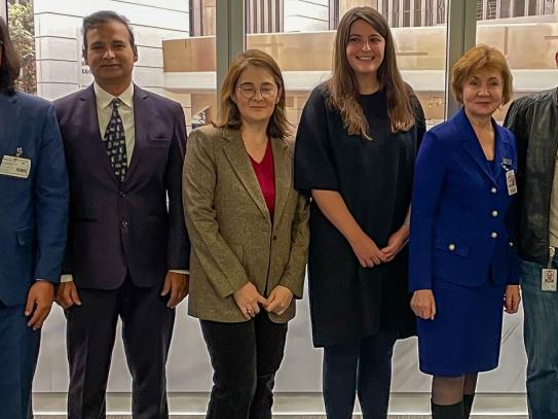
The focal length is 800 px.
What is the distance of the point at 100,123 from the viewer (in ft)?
9.50

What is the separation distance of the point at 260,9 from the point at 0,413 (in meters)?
1.75

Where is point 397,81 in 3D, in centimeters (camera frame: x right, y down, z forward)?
(42, -45, 279)

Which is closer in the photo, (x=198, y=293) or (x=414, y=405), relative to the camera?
(x=198, y=293)

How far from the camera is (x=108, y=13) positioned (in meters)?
2.87

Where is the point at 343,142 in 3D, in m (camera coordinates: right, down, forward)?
(0.22, -0.23, 2.75)

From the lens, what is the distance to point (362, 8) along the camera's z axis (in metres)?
2.73

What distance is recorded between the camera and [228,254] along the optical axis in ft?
8.98

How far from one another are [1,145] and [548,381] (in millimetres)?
2087

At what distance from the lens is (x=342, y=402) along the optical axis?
296cm

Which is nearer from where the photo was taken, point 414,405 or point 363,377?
point 363,377

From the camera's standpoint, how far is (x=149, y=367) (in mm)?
2969

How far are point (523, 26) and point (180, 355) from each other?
2.01 meters

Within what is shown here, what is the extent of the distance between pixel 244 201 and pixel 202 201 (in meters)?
0.14

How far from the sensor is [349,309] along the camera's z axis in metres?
2.81

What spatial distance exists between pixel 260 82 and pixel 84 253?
2.79 ft

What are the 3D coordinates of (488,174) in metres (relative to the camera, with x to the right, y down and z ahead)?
(0.71, -0.12, 2.67)

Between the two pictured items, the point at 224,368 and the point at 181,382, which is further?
the point at 181,382

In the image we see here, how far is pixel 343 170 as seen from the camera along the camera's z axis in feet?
9.07

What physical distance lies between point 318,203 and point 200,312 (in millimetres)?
540

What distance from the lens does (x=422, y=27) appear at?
3.17 meters
